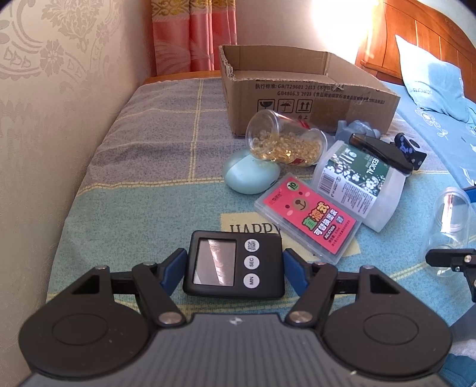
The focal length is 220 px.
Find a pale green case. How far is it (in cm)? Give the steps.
Location: (251, 176)
Edge pixels: (225, 161), (271, 185)
Apparent size = √((271 − 225)² + (185 − 161)²) = 52 px
Real size ≈ 5.0 cm
Distance from the camera = focal length × real size ÷ apparent size = 220 × 5.0 ÷ 52 = 21.2 cm
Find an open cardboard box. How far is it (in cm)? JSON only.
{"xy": [312, 98], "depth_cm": 23.2}
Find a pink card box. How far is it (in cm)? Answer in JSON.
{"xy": [307, 214], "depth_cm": 18.3}
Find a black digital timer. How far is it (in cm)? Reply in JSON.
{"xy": [233, 264], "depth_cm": 14.1}
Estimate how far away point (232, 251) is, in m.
0.146
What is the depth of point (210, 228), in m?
0.187
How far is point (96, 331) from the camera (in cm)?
4.6
